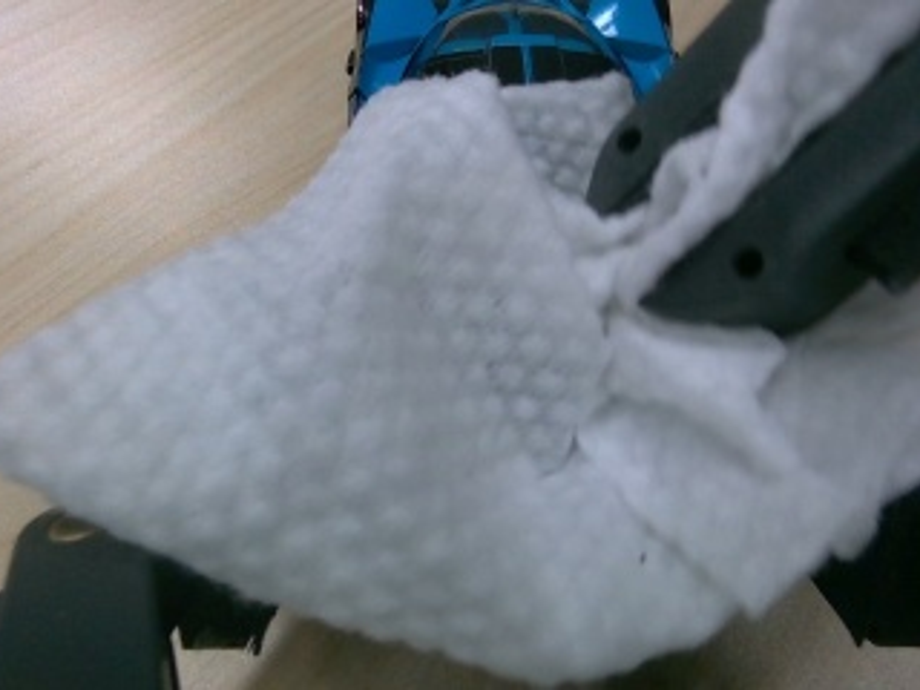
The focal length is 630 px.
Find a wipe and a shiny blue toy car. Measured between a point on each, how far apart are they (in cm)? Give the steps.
Wipe: at (412, 401), depth ~ 5.9 cm
Shiny blue toy car: at (513, 35), depth ~ 11.2 cm
Difference in the image plane ~ 6.2 cm
Depth difference = 11.2 - 5.9 = 5.3 cm
Straight-line distance = sqrt(difference in the image plane**2 + depth difference**2) = sqrt(6.2**2 + 5.3**2) = 8.2 cm
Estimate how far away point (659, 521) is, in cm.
6.0
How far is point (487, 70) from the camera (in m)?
0.106
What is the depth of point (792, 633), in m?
0.094
